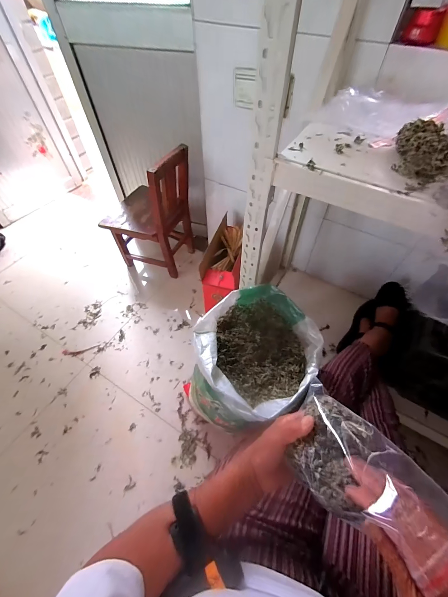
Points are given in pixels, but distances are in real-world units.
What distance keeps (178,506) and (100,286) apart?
1209 mm

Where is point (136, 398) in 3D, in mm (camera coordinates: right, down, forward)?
(-346, 394, 1011)

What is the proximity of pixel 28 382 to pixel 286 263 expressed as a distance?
118.9 cm

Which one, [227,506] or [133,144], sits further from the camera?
[133,144]

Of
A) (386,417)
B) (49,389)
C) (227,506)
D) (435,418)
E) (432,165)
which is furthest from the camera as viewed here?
(49,389)

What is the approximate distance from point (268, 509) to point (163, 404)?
27.41 inches

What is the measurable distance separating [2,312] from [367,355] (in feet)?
5.051

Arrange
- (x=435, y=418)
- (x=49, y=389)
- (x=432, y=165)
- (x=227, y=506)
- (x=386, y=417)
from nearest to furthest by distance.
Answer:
(x=227, y=506), (x=432, y=165), (x=386, y=417), (x=435, y=418), (x=49, y=389)

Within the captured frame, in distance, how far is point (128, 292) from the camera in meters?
1.299

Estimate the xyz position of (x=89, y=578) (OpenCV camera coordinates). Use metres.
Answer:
(-0.129, 0.268, 0.244)

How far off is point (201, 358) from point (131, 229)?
0.880 meters

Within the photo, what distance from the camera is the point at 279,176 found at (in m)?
0.468

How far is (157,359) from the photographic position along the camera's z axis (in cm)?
109.8

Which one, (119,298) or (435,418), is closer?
(435,418)

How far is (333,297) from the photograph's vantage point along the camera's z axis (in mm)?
1092

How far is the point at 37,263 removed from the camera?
141.1 cm

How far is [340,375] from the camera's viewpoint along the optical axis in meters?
0.623

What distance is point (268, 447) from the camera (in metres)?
0.325

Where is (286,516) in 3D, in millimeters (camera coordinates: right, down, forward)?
(92, 322, 378)

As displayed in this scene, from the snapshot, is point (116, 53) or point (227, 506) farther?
point (116, 53)

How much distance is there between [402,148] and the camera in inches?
16.84

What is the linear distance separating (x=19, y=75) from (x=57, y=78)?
0.702 ft

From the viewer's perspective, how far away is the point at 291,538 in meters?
0.353
